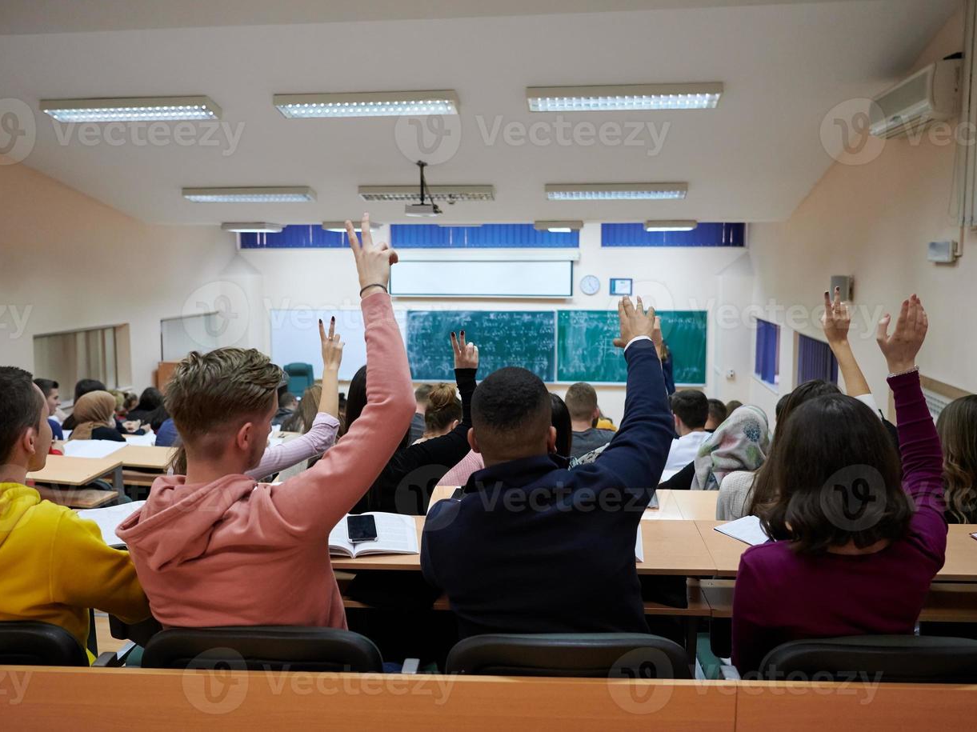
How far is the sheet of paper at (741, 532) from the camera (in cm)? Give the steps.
Opposite edges: (716, 531), (759, 519)
True span: about 13.0 cm
Span in pixels = sqrt((759 - 716)^2 + (531 - 519)^2) = 45 px
Focal length: about 670 px
Distance = focal length * true span / span in pixels = 670 * 13.0 / 45 = 193.6 cm
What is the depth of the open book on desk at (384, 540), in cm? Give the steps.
Opposite edges: (328, 537), (417, 532)
True span: about 24.1 cm
Span in pixels = sqrt((417 - 328)^2 + (537 - 532)^2) = 89 px
Distance = focal length * true span / span in pixels = 670 * 24.1 / 89 = 181.4 cm
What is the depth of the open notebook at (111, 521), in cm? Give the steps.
Opposite edges: (77, 512), (144, 500)
True span: about 20.9 cm
Span in pixels = sqrt((144 - 77)^2 + (512 - 500)^2) = 68 px
Distance = focal length * true span / span in pixels = 670 * 20.9 / 68 = 205.9 cm
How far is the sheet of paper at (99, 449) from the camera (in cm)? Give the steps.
Opposite edges: (63, 445), (126, 445)
True span: about 37.0 cm
Span in pixels = 126 - 63 = 63 px
Distance = focal length * true span / span in pixels = 670 * 37.0 / 63 = 393.5 cm
